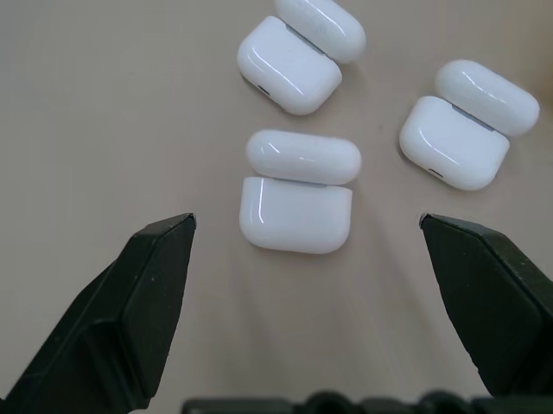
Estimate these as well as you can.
> Find the distance between the open white case at (296, 195) and the camera. Measure in centimeters. Use a full sentence.
The distance from the camera to the open white case at (296, 195) comes out to 15 centimeters.
> Find the distance between pixel (315, 212) and the camera. Measure in centimeters. Use a full sentence.
The distance from the camera to pixel (315, 212) comes out to 15 centimeters.
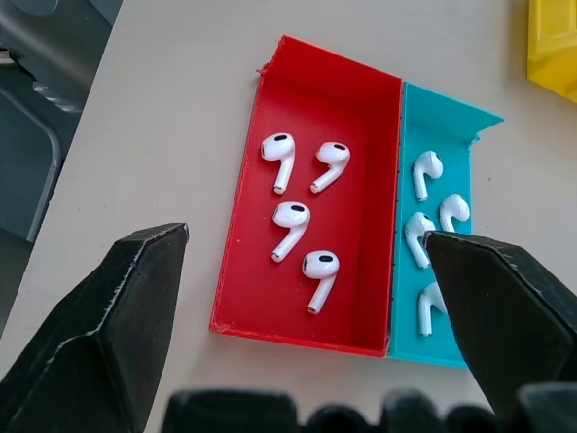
> Find the distance between the blue-and-red tray at (364, 127) and the camera. Measure in centimeters. Use a full sentence.
The distance from the camera to the blue-and-red tray at (364, 127) comes out to 24 centimeters.
> Find the distance between pixel (398, 94) and the camera. Measure in centimeters. Use a full sentence.
The distance from the camera to pixel (398, 94) comes out to 22 centimeters.
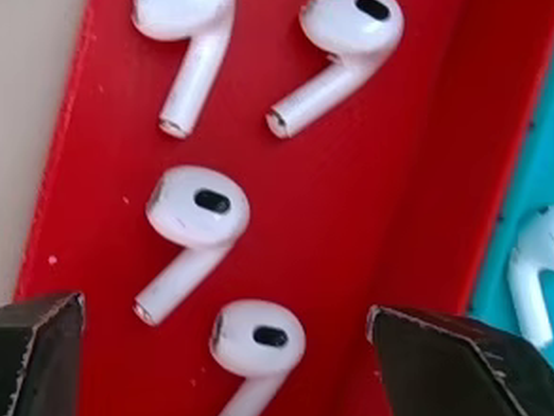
> Find the distance between pixel (290, 350) and the camera. Measure in centimeters. Use a full sentence.
The distance from the camera to pixel (290, 350) comes out to 14 centimeters.
> Find the distance between pixel (53, 171) and the camera. Measure in centimeters. Use a full sentence.
The distance from the camera to pixel (53, 171) comes out to 13 centimeters.
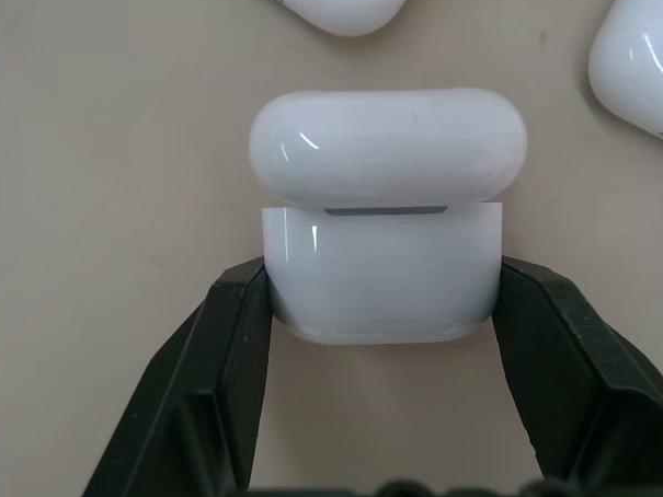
> Find the distance between the white case at (381, 241) and the camera. Measure in centimeters. Use a full sentence.
The distance from the camera to the white case at (381, 241) comes out to 8 centimeters.
> Find the distance between pixel (316, 203) and the camera. Measure in centimeters. Use a full sentence.
The distance from the camera to pixel (316, 203) comes out to 8 centimeters.
